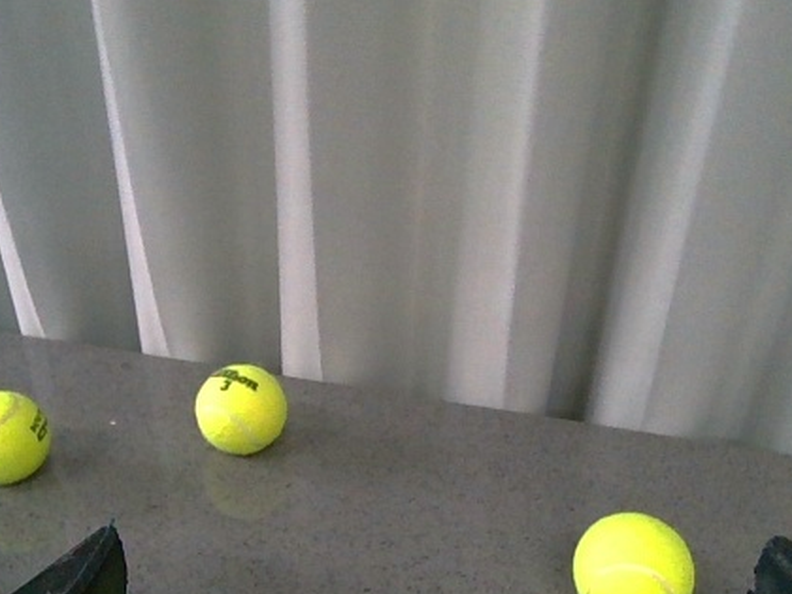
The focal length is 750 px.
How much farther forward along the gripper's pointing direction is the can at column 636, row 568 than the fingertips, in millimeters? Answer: 237 mm
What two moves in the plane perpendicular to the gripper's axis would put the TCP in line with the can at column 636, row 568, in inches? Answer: 5.7 in right, then 9.1 in down
